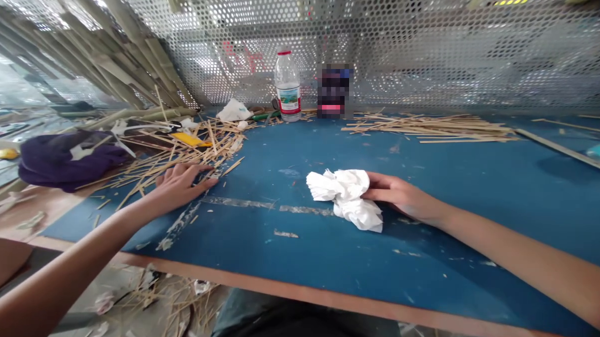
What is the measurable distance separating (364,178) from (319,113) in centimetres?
33.9

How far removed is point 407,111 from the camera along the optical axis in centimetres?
52.0

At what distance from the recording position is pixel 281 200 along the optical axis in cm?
29.0

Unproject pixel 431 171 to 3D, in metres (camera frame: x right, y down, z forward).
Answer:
(0.263, 0.009, 0.341)

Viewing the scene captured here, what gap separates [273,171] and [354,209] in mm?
185

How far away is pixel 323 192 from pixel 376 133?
0.972ft

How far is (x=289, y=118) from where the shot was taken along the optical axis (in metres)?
0.492

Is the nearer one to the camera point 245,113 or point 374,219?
point 374,219

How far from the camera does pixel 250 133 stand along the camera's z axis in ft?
1.492

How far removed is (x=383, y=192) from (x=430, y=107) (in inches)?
20.21

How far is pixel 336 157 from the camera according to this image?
1.223ft

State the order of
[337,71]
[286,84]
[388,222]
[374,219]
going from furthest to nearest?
[337,71] → [286,84] → [388,222] → [374,219]

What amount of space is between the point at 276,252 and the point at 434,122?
541 mm

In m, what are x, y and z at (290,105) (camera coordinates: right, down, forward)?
(-0.030, -0.232, 0.438)

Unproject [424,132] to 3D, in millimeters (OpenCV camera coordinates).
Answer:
(322, -124, 435)

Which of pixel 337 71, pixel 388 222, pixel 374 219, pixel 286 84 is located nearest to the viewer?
pixel 374 219

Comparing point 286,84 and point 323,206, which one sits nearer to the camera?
point 323,206

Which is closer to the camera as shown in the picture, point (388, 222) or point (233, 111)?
point (388, 222)

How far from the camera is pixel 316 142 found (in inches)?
16.24

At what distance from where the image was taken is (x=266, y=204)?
28.2cm

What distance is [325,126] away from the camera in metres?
0.470

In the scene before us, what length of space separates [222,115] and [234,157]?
0.837ft

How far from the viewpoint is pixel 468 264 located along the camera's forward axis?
0.727 ft
